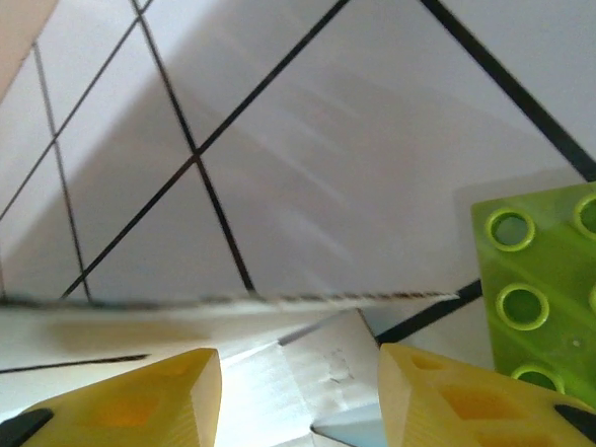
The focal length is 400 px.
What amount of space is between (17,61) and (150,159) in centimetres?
20.2

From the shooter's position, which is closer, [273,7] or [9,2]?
[273,7]

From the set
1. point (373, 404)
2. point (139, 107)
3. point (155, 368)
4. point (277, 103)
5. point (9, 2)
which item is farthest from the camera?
point (9, 2)

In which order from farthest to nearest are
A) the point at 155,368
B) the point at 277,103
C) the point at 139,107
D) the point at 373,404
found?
the point at 139,107
the point at 277,103
the point at 373,404
the point at 155,368

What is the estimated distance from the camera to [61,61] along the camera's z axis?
0.850 ft

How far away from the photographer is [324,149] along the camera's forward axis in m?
0.131

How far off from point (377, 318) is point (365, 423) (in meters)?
0.029

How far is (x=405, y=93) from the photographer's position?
0.117 m

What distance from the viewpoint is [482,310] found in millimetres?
99

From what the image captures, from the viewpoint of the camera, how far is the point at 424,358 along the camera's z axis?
0.082 meters

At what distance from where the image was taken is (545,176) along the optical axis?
0.095 metres

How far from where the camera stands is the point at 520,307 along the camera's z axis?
3.65 inches

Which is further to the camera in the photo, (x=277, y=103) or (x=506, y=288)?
(x=277, y=103)

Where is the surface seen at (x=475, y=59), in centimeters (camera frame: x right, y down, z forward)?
(4.8, -4.4, 10.7)

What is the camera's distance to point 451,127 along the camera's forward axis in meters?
0.109

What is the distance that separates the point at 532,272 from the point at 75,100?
25.6cm

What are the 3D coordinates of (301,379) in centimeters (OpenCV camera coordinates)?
(0.1, 4.9, 12.5)

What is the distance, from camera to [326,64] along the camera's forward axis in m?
0.135

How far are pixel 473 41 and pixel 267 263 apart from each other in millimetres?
91

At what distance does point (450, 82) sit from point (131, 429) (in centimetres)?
10.9

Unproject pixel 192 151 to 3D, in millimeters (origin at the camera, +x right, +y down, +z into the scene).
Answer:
(-45, -31, 170)

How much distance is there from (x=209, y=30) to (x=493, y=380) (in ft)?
0.554

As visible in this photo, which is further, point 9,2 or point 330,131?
point 9,2
